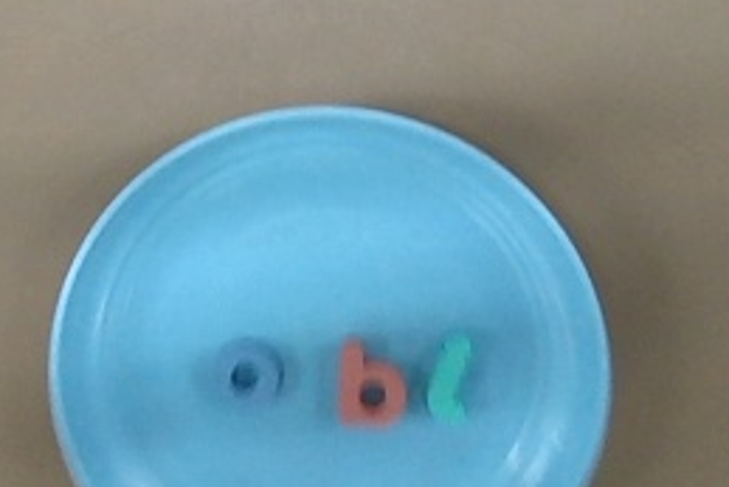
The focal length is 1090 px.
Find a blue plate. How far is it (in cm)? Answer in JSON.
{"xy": [319, 485], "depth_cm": 41.1}
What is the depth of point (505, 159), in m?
0.386
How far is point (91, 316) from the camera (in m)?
0.390
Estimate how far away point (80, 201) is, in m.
0.399
